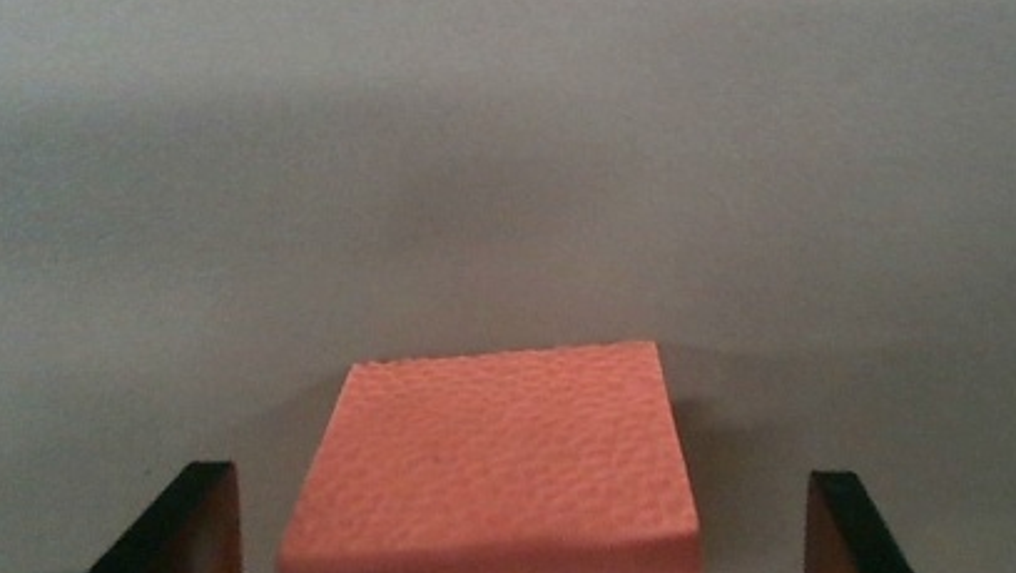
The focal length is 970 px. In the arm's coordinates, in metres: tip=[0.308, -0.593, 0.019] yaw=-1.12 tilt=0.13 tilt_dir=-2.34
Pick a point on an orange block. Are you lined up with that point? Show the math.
Orange block: at (491, 541)
Going straight down, the gripper lands at: (524, 517)
Error right in the image ≈ -0.004 m
Error up in the image ≈ 0.017 m (as if seen from straight overhead; perspective puts the point's pixel below the landing spot)
Image right, in the arm's axes = (cos(yaw), sin(yaw)) = (cos(-1.12), sin(-1.12)) = (0.436, -0.900)
Image up, in the arm's axes = (-sin(yaw), cos(yaw)) = (0.900, 0.436)
Move = error right · image right + error up · image up = -0.004 · (0.436, -0.900) + 0.017 · (0.900, 0.436) = (0.014, 0.011) m
Target = tip + move = (0.308, -0.593) + (0.014, 0.011) = (0.322, -0.582) m
Distance to move = √(0.014² + 0.011²) = 0.018 m
Lined up (within 0.02 m)? 0.018 < 0.02, so yes
